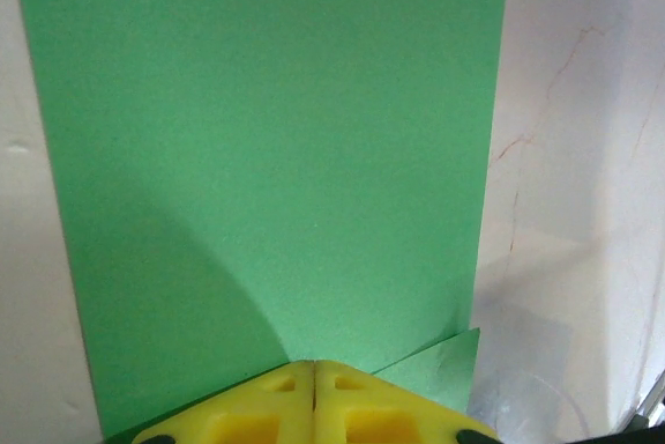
What is the forward (approach-axis) distance from the jaw tips to the sheet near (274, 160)?
~0.2 inches
Sideways distance, fingertips to the sheet?
Left by 0.3 inches
